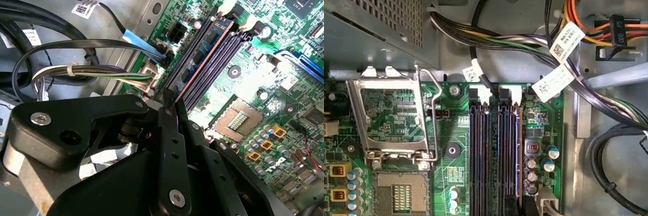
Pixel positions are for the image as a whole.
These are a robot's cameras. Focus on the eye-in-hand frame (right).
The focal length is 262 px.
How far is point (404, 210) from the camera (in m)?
0.195
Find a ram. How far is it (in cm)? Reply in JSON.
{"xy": [518, 153], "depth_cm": 18.4}
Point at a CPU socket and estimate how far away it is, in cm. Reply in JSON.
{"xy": [400, 195], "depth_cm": 19.4}
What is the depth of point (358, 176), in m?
0.191
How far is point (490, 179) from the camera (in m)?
0.188
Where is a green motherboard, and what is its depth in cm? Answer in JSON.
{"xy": [455, 161], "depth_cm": 19.2}
